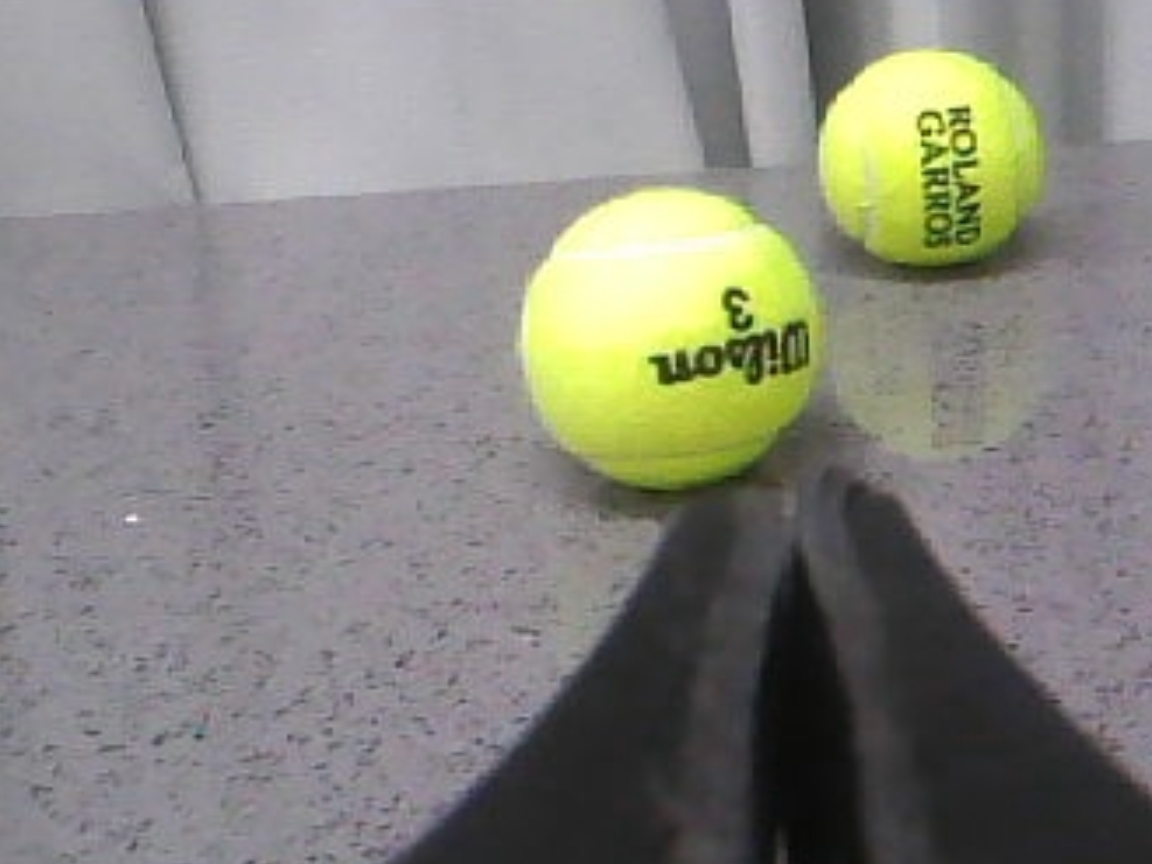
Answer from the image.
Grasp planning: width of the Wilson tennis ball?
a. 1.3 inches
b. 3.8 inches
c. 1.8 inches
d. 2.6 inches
d. 2.6 inches
